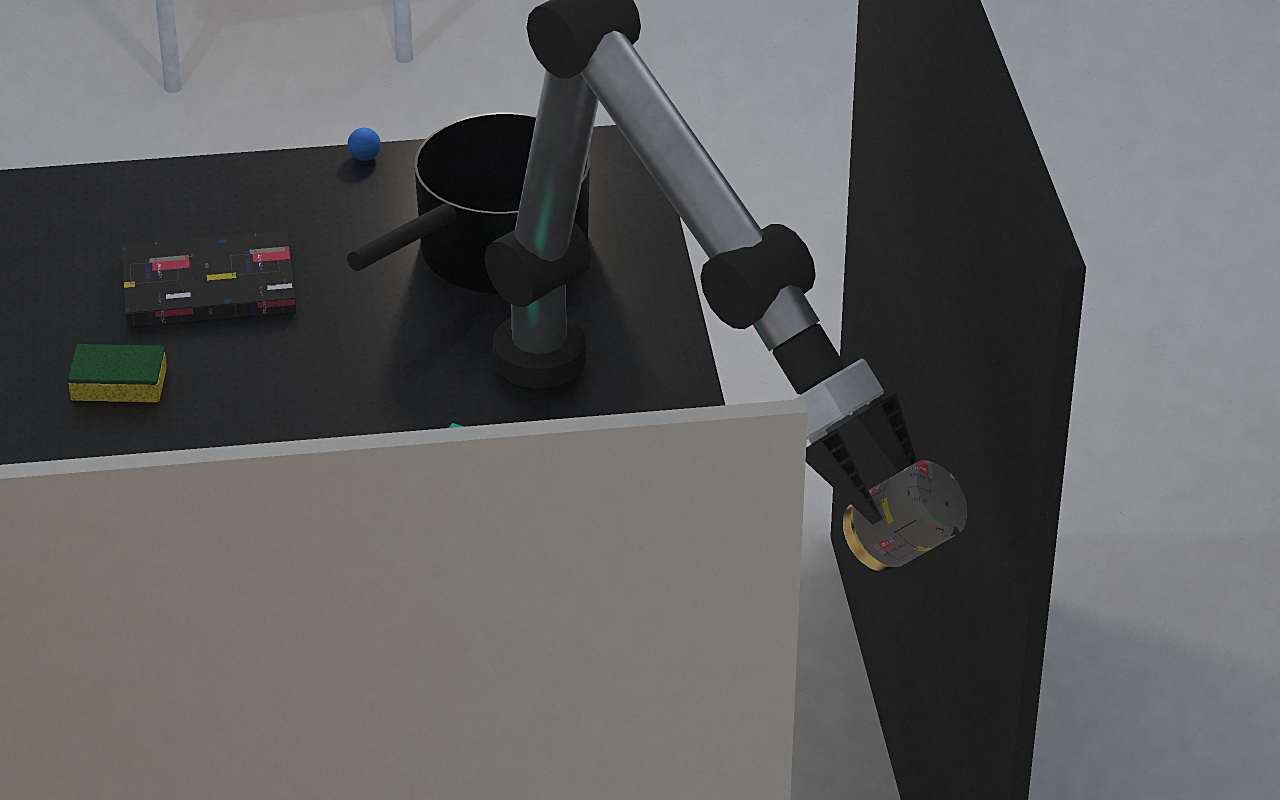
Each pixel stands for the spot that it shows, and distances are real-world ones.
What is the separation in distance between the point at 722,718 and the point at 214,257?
0.87 m

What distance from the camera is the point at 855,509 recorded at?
331.2cm

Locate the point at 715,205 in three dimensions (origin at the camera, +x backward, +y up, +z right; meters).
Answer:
(-3.302, 0.193, 0.075)

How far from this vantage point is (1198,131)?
530.6cm

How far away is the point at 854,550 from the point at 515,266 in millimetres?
518

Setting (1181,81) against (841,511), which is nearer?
(841,511)

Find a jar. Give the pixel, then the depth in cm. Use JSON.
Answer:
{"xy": [907, 516], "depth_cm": 326.1}

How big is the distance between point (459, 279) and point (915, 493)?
29.65 inches

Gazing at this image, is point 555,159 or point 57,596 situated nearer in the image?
point 57,596

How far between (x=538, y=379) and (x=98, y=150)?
1812mm

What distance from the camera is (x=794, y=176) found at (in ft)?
17.08

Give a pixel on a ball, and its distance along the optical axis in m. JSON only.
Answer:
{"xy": [364, 144], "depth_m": 3.967}

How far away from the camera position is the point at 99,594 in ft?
10.36

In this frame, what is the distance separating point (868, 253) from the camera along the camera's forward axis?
4.08 meters

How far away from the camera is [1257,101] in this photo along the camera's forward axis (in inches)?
211.52

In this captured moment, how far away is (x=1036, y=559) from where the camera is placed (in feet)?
10.79

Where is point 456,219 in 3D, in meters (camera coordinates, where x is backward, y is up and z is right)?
(-3.739, 0.203, -0.206)

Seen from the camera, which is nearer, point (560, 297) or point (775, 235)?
point (775, 235)

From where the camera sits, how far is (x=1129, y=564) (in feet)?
14.78
